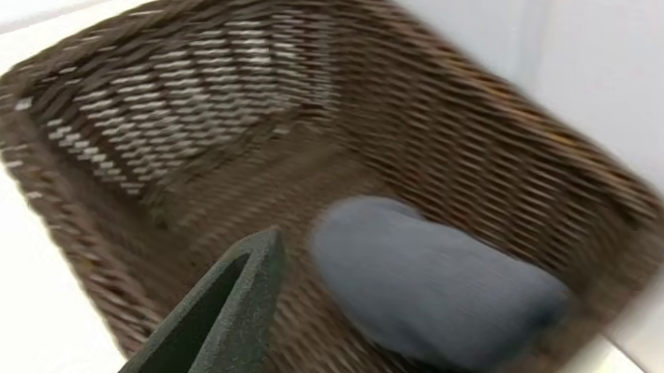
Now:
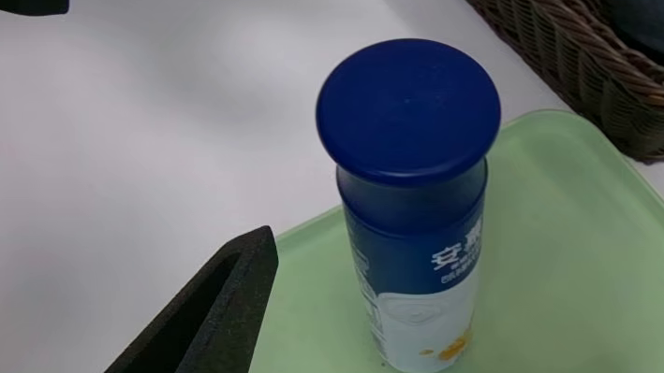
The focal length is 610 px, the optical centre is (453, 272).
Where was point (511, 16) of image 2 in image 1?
hidden
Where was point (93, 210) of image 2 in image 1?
out of view
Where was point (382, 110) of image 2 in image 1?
out of view
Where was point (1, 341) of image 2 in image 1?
out of view
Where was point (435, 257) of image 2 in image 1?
out of view
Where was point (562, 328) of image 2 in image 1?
out of view
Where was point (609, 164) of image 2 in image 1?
out of view
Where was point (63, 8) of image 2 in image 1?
out of view
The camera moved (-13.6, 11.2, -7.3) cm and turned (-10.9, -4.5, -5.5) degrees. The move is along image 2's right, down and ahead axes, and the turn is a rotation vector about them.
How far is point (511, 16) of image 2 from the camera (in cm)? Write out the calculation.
Same point in image 1: hidden, so can't triangulate
Estimated depth ≈ 37.1 cm
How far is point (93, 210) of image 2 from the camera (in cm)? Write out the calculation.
Same point in image 1: out of view, so can't triangulate
Estimated depth ≈ 34.8 cm
